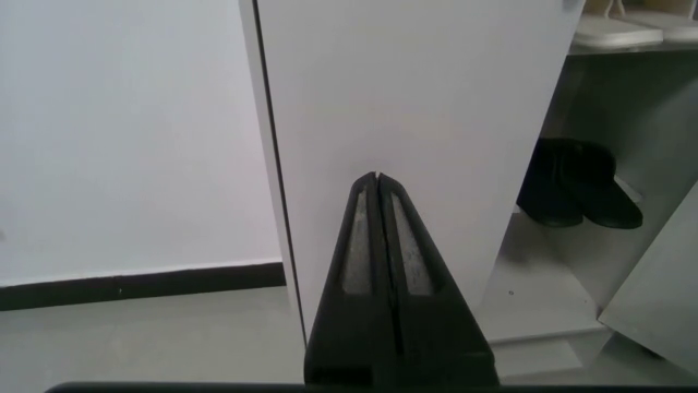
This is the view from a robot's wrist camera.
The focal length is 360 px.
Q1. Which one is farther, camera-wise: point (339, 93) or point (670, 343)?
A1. point (670, 343)

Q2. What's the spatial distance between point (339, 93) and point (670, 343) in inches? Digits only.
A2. 22.8

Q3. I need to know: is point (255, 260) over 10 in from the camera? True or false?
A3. True

